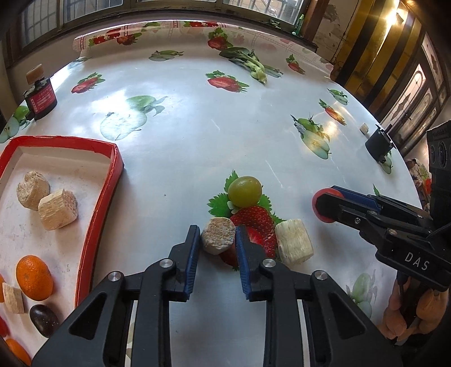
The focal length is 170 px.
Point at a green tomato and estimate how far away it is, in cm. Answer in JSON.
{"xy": [245, 190], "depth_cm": 13.4}
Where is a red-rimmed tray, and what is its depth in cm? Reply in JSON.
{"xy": [86, 167], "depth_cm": 13.5}
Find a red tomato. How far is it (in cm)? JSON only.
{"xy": [327, 190], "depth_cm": 12.7}
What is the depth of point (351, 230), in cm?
15.8
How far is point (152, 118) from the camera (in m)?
0.19
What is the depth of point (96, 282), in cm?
9.1
